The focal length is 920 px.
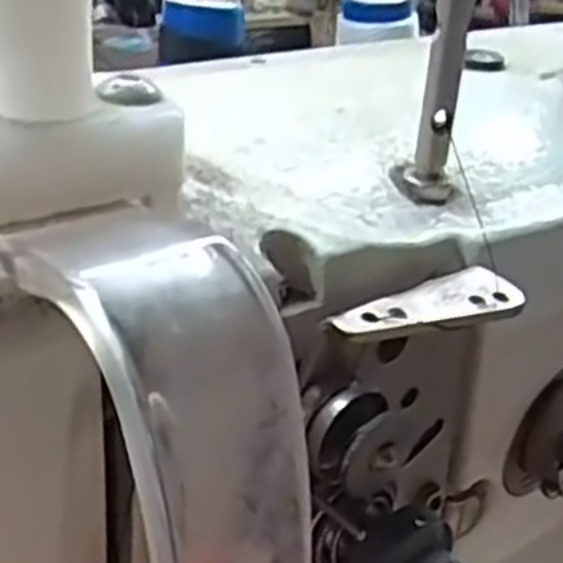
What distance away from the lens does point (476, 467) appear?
21.5 cm

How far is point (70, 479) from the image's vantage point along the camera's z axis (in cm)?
14.0

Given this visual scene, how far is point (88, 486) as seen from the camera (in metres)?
0.142

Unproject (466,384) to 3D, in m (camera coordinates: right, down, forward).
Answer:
(0.040, 0.022, 0.195)

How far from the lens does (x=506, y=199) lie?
19.9 cm

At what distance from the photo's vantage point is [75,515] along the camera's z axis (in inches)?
5.62

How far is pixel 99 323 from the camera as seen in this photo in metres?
0.123

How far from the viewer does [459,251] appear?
0.184 meters

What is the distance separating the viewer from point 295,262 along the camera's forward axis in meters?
0.165

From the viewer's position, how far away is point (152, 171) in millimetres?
137
